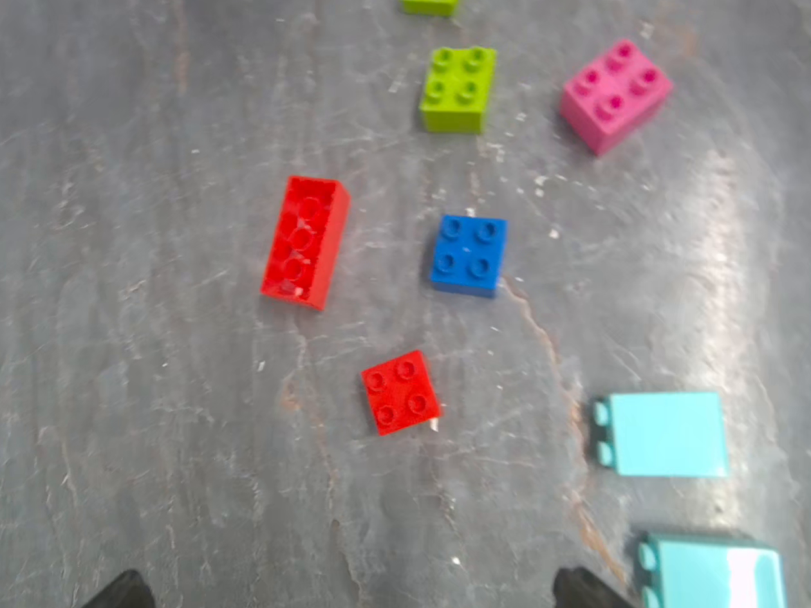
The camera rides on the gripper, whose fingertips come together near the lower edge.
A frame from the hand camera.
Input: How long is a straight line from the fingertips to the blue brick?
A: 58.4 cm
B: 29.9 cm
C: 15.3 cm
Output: C
